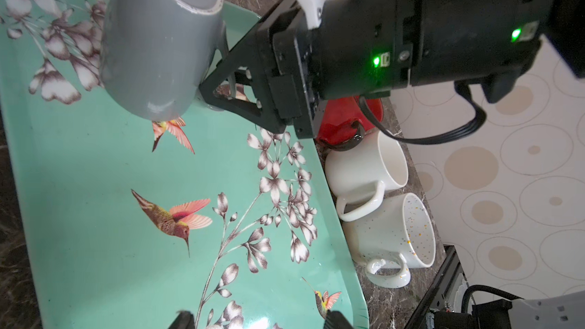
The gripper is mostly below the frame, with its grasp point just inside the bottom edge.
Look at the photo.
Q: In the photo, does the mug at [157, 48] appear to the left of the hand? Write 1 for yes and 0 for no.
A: 1
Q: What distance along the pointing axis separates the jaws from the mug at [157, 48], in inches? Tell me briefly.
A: Estimated 4.7 inches.
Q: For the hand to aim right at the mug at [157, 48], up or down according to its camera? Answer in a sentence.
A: I'd say up.
